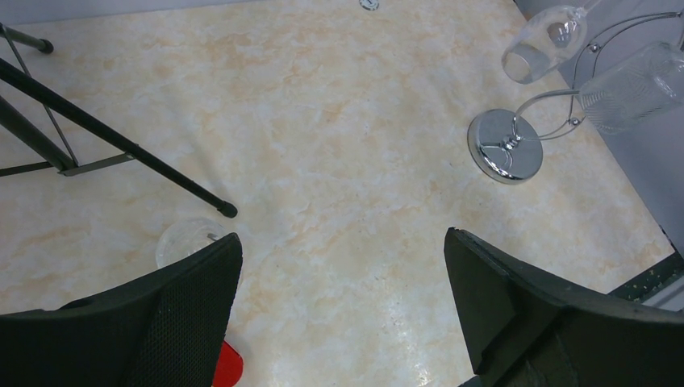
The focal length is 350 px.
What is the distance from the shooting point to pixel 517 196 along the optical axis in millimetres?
612

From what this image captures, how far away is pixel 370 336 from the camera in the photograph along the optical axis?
47.0 cm

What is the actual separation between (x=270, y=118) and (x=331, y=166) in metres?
0.12

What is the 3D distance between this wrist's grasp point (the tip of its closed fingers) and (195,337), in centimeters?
7.0

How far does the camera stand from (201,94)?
53.0cm

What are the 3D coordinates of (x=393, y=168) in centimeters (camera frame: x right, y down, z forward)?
(7.4, -4.0, 56.9)

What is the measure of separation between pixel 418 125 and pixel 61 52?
21.88 inches

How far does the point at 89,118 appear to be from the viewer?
303 mm

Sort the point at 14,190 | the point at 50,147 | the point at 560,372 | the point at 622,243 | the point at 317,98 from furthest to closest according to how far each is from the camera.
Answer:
the point at 622,243 > the point at 317,98 > the point at 14,190 > the point at 50,147 > the point at 560,372

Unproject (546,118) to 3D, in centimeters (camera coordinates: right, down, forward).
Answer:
(40.1, -15.0, 69.7)

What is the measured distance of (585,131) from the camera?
28.10 inches

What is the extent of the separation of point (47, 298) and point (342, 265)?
1.153 feet

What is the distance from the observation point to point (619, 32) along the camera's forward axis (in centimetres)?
68.8

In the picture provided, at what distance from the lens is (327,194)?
0.53 meters

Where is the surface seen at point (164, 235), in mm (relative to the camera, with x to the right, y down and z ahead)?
(-235, 53, 445)

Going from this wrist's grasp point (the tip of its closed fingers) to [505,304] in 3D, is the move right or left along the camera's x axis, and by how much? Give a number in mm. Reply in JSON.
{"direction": "right", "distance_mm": 43}

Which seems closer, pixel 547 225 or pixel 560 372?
pixel 560 372

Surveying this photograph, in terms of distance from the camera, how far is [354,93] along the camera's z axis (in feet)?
1.97

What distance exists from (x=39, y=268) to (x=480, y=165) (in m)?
0.65

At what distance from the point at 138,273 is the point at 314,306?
0.737ft

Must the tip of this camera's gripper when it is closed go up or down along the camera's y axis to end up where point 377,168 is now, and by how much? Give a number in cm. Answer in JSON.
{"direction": "up", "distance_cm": 6.0}

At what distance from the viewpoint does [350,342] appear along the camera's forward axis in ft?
1.51

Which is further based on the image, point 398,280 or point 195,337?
point 398,280

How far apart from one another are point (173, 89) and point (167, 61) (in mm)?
51

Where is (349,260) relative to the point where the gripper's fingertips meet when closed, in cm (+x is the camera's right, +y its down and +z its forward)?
(0.3, 7.7, 35.0)

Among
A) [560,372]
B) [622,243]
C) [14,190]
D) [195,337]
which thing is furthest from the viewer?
[622,243]

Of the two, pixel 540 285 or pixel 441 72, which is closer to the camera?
pixel 540 285
